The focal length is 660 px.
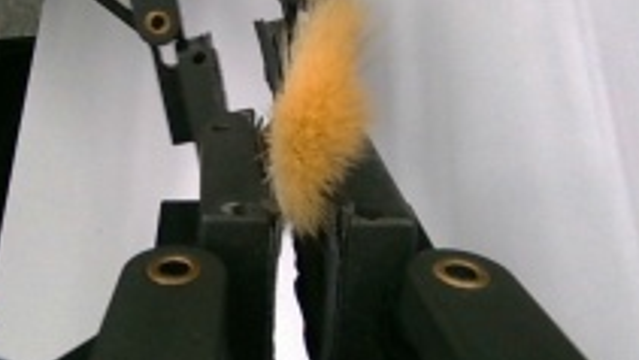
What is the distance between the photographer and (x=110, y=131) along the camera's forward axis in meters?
0.290

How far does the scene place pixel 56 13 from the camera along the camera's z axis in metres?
0.309

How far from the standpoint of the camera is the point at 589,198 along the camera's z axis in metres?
0.285

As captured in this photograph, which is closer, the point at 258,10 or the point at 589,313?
the point at 589,313

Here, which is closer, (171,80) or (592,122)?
(171,80)

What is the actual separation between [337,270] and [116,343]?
2.9 cm

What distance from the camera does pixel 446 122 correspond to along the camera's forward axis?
29.5 centimetres

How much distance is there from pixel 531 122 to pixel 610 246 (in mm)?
57

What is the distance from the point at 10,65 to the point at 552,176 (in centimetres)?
35.7

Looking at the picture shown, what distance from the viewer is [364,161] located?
0.091 meters

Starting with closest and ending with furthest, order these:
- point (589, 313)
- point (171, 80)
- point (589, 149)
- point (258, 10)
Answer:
point (171, 80) → point (589, 313) → point (589, 149) → point (258, 10)

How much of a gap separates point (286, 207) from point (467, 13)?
253 millimetres

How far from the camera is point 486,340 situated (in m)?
0.066

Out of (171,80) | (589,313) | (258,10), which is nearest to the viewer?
(171,80)

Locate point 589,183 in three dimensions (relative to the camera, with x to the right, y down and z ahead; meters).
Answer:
(0.107, 0.000, 0.287)

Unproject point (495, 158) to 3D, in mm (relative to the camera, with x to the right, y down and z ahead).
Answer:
(72, -10, 290)

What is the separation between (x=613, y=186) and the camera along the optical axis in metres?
0.287

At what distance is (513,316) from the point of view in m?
0.070

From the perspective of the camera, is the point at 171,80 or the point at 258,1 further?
the point at 258,1

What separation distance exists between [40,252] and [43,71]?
0.090m

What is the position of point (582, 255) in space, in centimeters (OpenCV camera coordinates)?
(10.0, 2.8, 27.7)

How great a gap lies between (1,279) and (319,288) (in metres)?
0.225

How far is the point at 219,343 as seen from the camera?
64 millimetres
